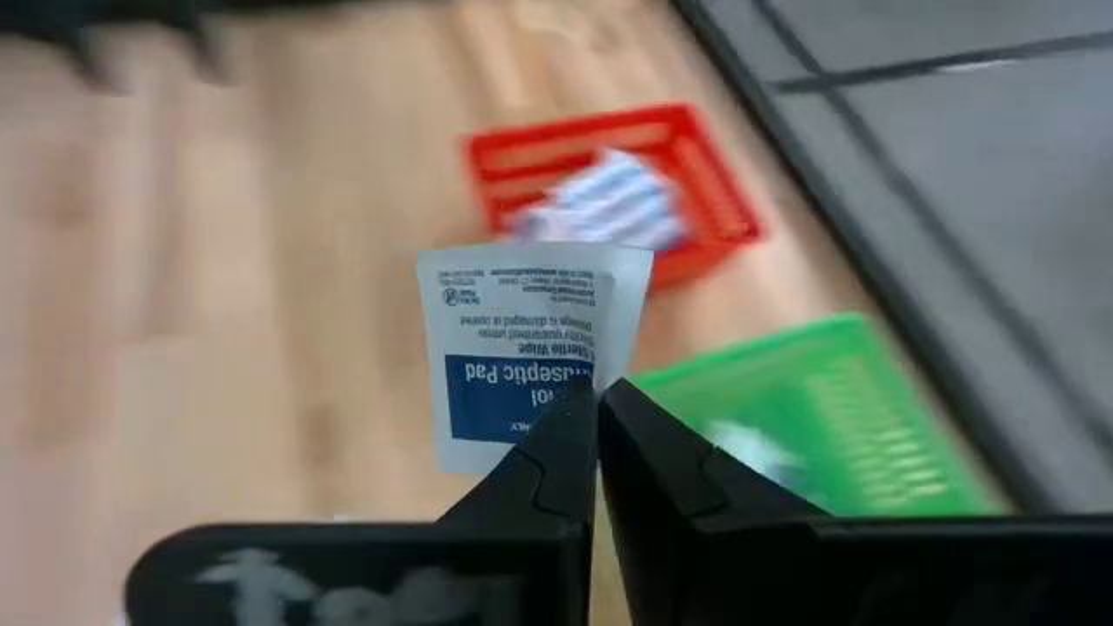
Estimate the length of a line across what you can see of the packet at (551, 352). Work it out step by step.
True size ≈ 4.0 cm
Endpoints: (430, 365), (632, 344)
Size in the image = √((632 − 430)² + (365 − 344)²) = 203 px
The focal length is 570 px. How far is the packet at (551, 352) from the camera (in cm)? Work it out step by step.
Depth = focal length × true size / size in the image = 570 × 4.0 / 203 = 11.2 cm
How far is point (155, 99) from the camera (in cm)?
40.2
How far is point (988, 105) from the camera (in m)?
1.785
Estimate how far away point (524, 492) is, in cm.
6.3
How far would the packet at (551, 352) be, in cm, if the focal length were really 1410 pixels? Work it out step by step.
Depth = focal length × true size / size in the image = 1410 × 4.0 / 203 = 27.8 cm
